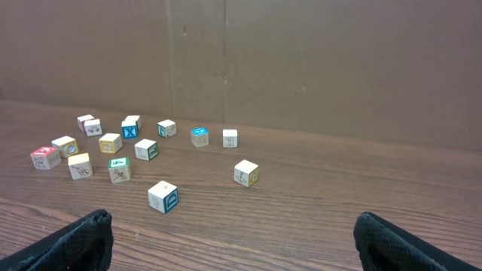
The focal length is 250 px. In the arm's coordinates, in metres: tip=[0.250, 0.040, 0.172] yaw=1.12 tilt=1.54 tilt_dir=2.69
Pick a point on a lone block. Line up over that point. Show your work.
Lone block: at (163, 197)
Going straight down, the gripper lands: below the picture
Gap right in the picture ≈ -0.100 m
Gap up in the picture ≈ 0.194 m
Picture right, in the arm's axes = (cos(yaw), sin(yaw)) = (cos(1.12), sin(1.12)) = (0.436, 0.900)
Picture up, in the arm's axes = (-sin(yaw), cos(yaw)) = (-0.900, 0.436)
Move = gap right × picture right + gap up × picture up = -0.100 × (0.436, 0.900) + 0.194 × (-0.900, 0.436) = (-0.218, -0.005) m
Goal = tip + move = (0.250, 0.040) + (-0.218, -0.005) = (0.032, 0.035) m
Distance to move = √((-0.218)² + (-0.005)²) = 0.218 m
Lined up already (within 0.02 m)? 0.218 ≥ 0.02, so no
